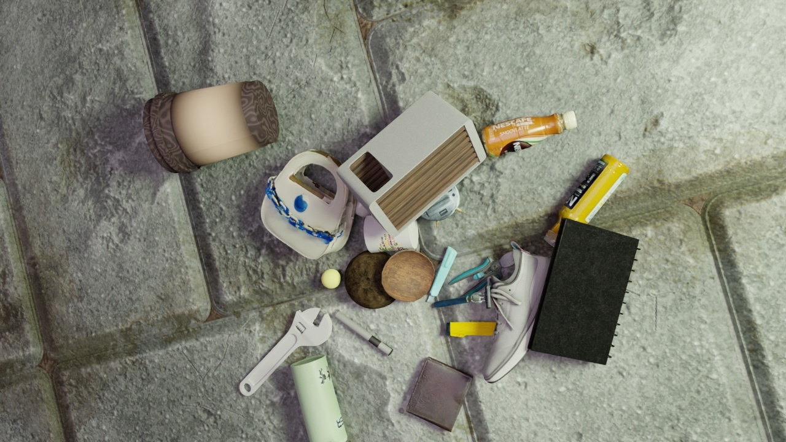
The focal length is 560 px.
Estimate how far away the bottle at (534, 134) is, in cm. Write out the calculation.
Edge pixels: (483, 143), (576, 117)
True size across the view ~ 17.7 cm
Apparent size = sqrt((576 - 483)**2 + (143 - 117)**2) = 97 px
Depth = focal length * true size / apparent size = 560 * 17.7 / 97 = 102.2 cm
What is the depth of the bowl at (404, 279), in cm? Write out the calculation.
Edge pixels: (381, 276), (434, 276)
True size across the view ~ 10.4 cm
Apparent size = 434 - 381 = 53 px
Depth = focal length * true size / apparent size = 560 * 10.4 / 53 = 109.9 cm
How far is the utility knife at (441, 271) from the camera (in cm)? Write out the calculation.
Edge pixels: (453, 248), (431, 302)
True size across the view ~ 11.5 cm
Apparent size = sqrt((453 - 431)**2 + (302 - 248)**2) = 58 px
Depth = focal length * true size / apparent size = 560 * 11.5 / 58 = 111.0 cm
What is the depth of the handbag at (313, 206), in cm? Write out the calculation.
Edge pixels: (311, 149), (311, 259)
True size across the view ~ 21.7 cm
Apparent size = 259 - 149 = 110 px
Depth = focal length * true size / apparent size = 560 * 21.7 / 110 = 110.5 cm
